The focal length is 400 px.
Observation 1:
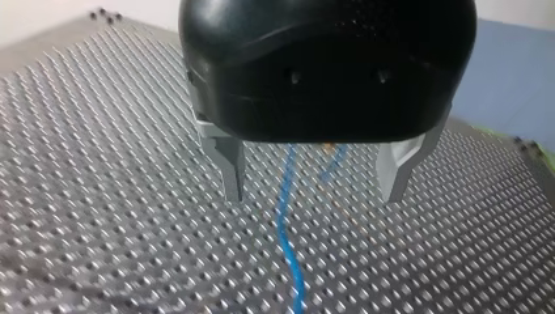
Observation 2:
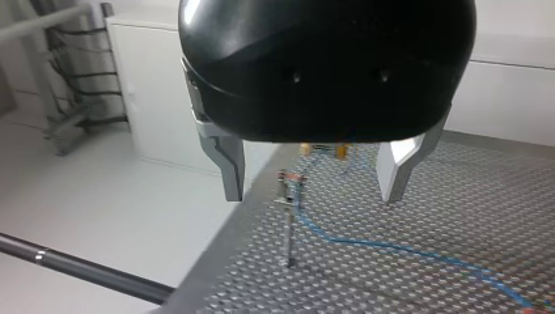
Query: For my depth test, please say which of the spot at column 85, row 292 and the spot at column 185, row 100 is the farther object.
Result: The spot at column 185, row 100.
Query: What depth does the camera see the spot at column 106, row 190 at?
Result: 185.1 cm.
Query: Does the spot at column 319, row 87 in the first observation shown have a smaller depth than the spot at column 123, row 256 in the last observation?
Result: Yes.
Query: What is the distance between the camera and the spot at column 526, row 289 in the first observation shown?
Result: 39.8 cm.
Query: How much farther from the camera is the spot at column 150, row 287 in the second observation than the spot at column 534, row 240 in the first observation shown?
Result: 13.0 cm.
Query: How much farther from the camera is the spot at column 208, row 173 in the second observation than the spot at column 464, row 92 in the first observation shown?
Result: 98.5 cm.
